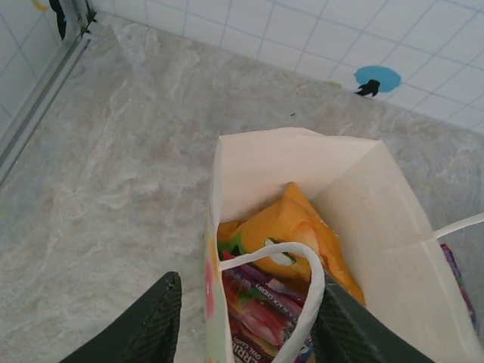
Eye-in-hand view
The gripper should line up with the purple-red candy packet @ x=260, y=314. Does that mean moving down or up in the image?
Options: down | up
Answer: down
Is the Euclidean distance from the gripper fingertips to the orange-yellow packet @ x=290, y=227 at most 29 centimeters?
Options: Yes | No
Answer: Yes
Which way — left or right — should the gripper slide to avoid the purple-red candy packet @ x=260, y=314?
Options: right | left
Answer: left
